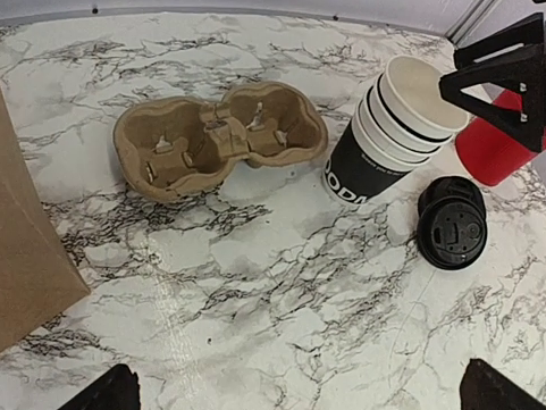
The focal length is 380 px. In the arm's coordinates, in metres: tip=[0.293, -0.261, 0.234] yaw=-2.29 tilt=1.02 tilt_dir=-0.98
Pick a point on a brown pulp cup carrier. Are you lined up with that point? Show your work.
Brown pulp cup carrier: pixel (181, 144)
Going straight down, the gripper lands at: (193, 391)
Gap right in the picture ≈ -0.035 m
Gap up in the picture ≈ 0.235 m
Picture right, in the arm's axes = (cos(yaw), sin(yaw)) = (cos(-2.29), sin(-2.29)) = (-0.659, -0.752)
Picture up, in the arm's axes = (-sin(yaw), cos(yaw)) = (0.752, -0.659)
Move = gap right × picture right + gap up × picture up = -0.035 × (-0.659, -0.752) + 0.235 × (0.752, -0.659) = (0.200, -0.129) m
New position = tip + move = (0.293, -0.261) + (0.200, -0.129) = (0.493, -0.390) m
Distance to move = √(0.200² + (-0.129)²) = 0.238 m
Lined up (within 0.02 m)? 0.238 ≥ 0.02, so no
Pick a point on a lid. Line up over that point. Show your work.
Lid: pixel (453, 226)
Going straight down, the gripper lands at: (193, 391)
Gap right in the picture ≈ 0.269 m
Gap up in the picture ≈ 0.172 m
Picture right, in the arm's axes = (cos(yaw), sin(yaw)) = (cos(-2.29), sin(-2.29)) = (-0.659, -0.752)
Picture up, in the arm's axes = (-sin(yaw), cos(yaw)) = (0.752, -0.659)
Move = gap right × picture right + gap up × picture up = 0.269 × (-0.659, -0.752) + 0.172 × (0.752, -0.659) = (-0.048, -0.316) m
New position = tip + move = (0.293, -0.261) + (-0.048, -0.316) = (0.245, -0.577) m
Distance to move = √((-0.048)² + (-0.316)²) = 0.320 m
Lined up to begin with (within 0.02 m)? 0.320 ≥ 0.02, so no
